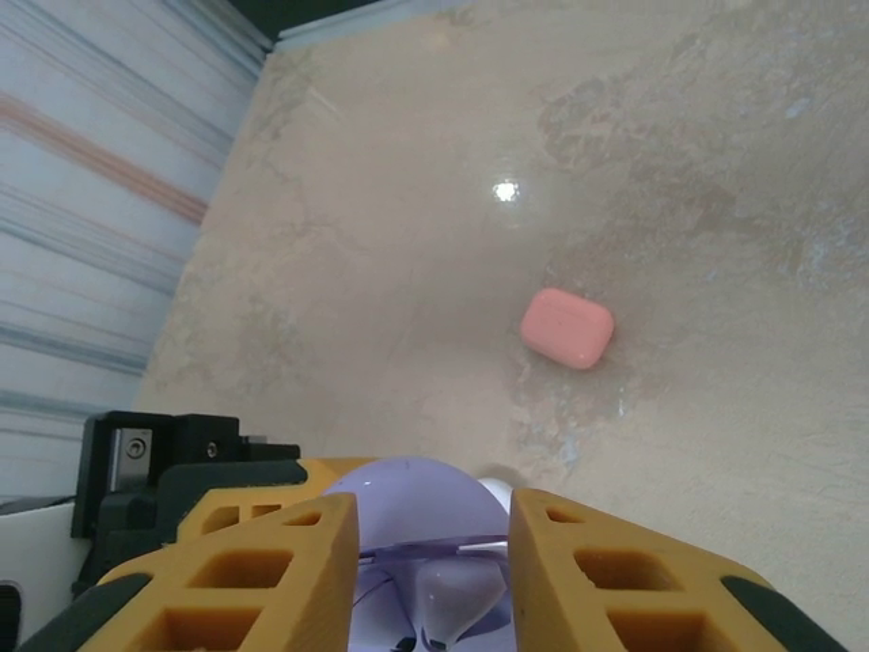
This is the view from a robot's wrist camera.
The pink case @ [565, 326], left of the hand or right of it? right
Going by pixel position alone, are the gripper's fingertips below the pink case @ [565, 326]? yes
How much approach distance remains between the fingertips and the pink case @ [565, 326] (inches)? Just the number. 9.6
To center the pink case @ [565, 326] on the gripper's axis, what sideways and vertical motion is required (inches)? right: 3.3, down: 3.2
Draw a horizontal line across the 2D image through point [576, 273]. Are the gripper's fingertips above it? no
